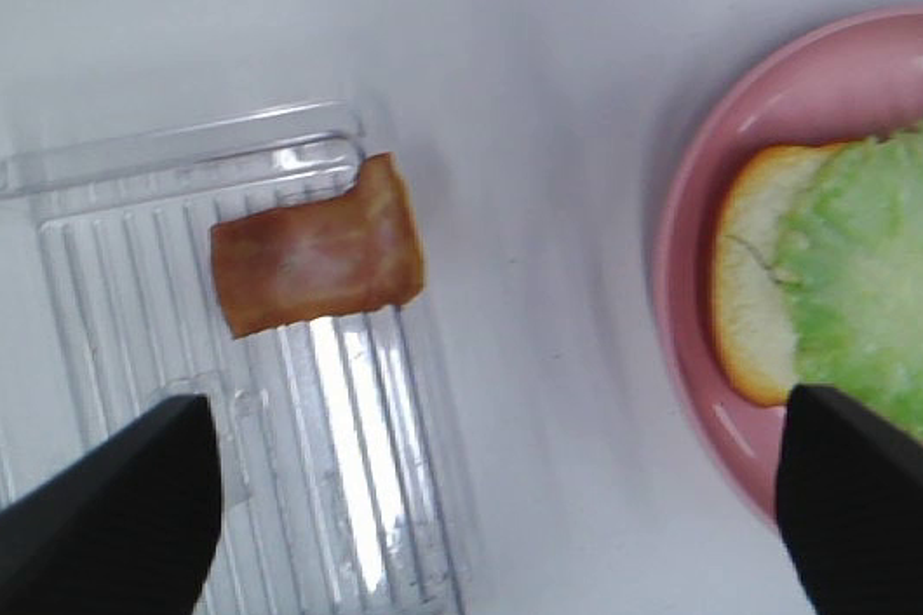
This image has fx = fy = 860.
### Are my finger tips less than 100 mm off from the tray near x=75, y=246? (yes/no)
no

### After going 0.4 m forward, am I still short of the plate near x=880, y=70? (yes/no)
no

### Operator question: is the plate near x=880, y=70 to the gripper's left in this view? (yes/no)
no

